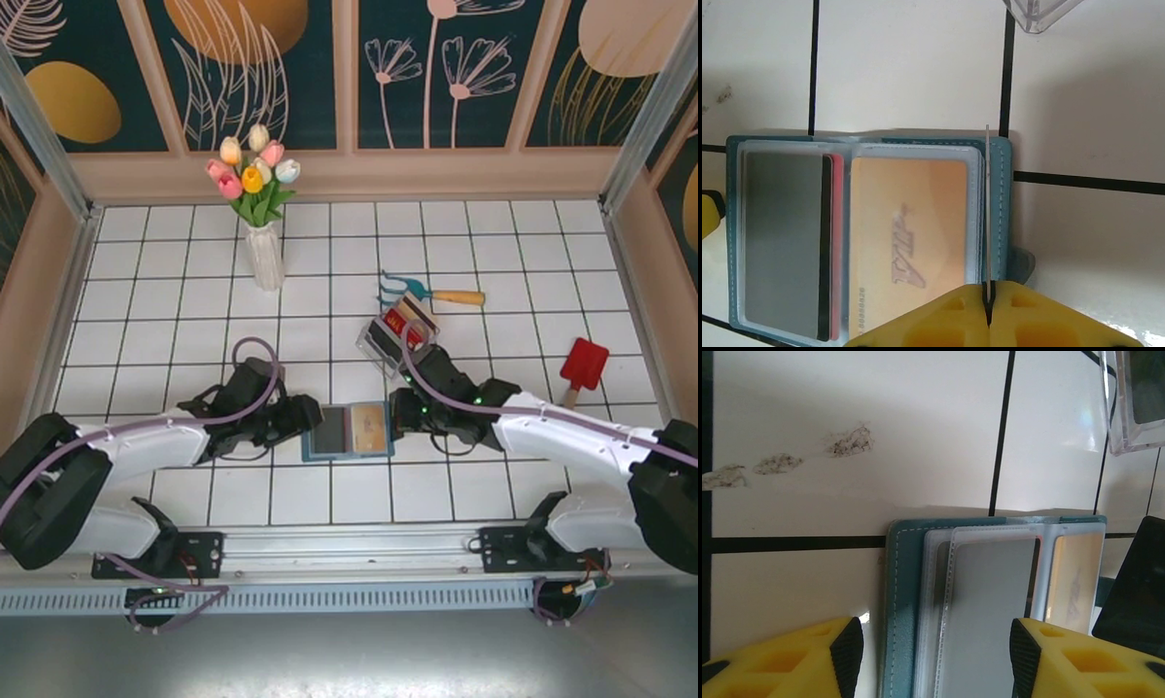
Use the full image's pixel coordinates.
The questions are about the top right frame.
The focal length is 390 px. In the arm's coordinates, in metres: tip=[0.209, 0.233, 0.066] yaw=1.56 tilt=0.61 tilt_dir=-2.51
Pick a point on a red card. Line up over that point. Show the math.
Red card: at (836, 238)
Going straight down, the gripper lands at: (1047, 257)
Offset right in the image ~ -0.091 m
Offset up in the image ~ 0.003 m
Image right, in the arm's axes = (cos(yaw), sin(yaw)) = (cos(1.56), sin(1.56)) = (0.011, 1.000)
Image up, in the arm's axes = (-sin(yaw), cos(yaw)) = (-1.000, 0.011)
Move = offset right * image right + offset up * image up = -0.091 * (0.011, 1.000) + 0.003 * (-1.000, 0.011) = (-0.004, -0.091) m
Target = tip + move = (0.209, 0.233) + (-0.004, -0.091) = (0.205, 0.142) m
Distance to move = sqrt((-0.004)**2 + (-0.091)**2) = 0.091 m
Lined up before moving (within 0.02 m)? 0.091 >= 0.02, so no
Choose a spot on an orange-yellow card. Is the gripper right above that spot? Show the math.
Orange-yellow card: at (908, 238)
Going straight down, the gripper lands at: (1047, 257)
Offset right in the image ~ -0.053 m
Offset up in the image ~ 0.005 m
Image right, in the arm's axes = (cos(yaw), sin(yaw)) = (cos(1.56), sin(1.56)) = (0.011, 1.000)
Image up, in the arm's axes = (-sin(yaw), cos(yaw)) = (-1.000, 0.011)
Move = offset right * image right + offset up * image up = -0.053 * (0.011, 1.000) + 0.005 * (-1.000, 0.011) = (-0.006, -0.053) m
Target = tip + move = (0.209, 0.233) + (-0.006, -0.053) = (0.203, 0.180) m
Distance to move = sqrt((-0.006)**2 + (-0.053)**2) = 0.053 m
Lined up (within 0.02 m)? 0.053 >= 0.02, so no
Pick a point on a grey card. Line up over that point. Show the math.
Grey card: at (781, 238)
Going straight down, the gripper lands at: (1047, 257)
Offset right in the image ~ -0.125 m
Offset up in the image ~ 0.002 m
Image right, in the arm's axes = (cos(yaw), sin(yaw)) = (cos(1.56), sin(1.56)) = (0.011, 1.000)
Image up, in the arm's axes = (-sin(yaw), cos(yaw)) = (-1.000, 0.011)
Move = offset right * image right + offset up * image up = -0.125 * (0.011, 1.000) + 0.002 * (-1.000, 0.011) = (-0.003, -0.125) m
Target = tip + move = (0.209, 0.233) + (-0.003, -0.125) = (0.206, 0.108) m
Distance to move = sqrt((-0.003)**2 + (-0.125)**2) = 0.125 m
Lined up before moving (within 0.02 m)? 0.125 >= 0.02, so no
